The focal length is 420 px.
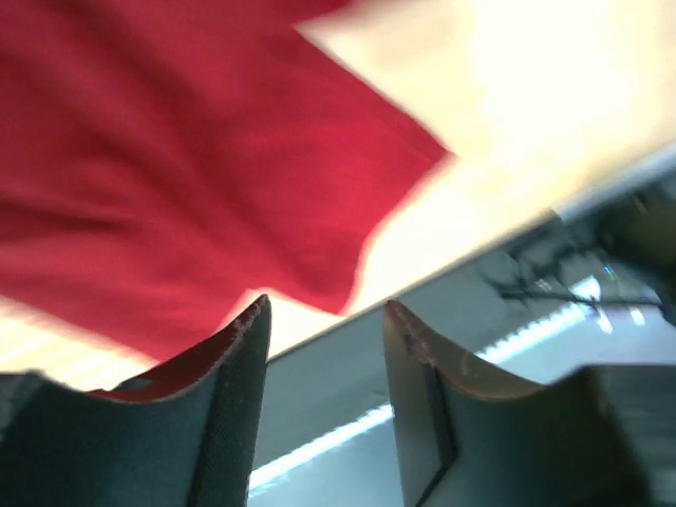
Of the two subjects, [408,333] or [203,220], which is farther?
[203,220]

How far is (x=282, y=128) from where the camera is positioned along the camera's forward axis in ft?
0.726

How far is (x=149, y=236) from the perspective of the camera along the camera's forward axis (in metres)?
0.233

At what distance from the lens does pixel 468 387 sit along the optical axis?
0.072m

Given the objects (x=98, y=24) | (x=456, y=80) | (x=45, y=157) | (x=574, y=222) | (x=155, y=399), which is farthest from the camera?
(x=574, y=222)

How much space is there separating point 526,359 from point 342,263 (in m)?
0.233

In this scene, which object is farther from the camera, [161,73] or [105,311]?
[105,311]

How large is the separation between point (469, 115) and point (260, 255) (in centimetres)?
15.4

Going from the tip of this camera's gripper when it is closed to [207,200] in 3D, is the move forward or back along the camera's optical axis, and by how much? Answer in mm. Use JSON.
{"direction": "forward", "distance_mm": 83}

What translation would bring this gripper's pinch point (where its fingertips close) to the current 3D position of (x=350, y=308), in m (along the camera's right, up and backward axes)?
(0.011, -0.021, -0.156)

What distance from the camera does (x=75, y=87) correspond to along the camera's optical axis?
18.6 centimetres

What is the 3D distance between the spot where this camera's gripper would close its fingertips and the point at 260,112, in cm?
11.9

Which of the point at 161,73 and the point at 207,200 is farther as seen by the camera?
the point at 207,200

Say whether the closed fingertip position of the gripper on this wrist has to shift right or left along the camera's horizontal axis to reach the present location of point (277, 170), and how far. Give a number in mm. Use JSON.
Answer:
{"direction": "left", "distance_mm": 31}

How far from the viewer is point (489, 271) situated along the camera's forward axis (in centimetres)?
32.4

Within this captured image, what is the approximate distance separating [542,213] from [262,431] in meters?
0.282

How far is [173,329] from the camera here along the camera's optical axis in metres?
0.265

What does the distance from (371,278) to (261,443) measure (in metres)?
0.177

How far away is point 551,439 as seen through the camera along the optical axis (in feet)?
0.149

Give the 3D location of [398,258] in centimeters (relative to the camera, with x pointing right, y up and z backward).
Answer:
(4.2, -0.2, -29.3)

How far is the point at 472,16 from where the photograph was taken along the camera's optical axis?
221mm

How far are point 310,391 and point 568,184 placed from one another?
253mm

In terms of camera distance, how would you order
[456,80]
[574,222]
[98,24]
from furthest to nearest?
[574,222], [456,80], [98,24]

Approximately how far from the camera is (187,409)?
0.061m

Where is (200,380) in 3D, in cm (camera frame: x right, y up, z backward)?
(-2.6, -2.3, -7.6)

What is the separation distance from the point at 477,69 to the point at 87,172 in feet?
0.718

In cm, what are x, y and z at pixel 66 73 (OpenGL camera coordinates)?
(-12.1, 8.1, -18.2)
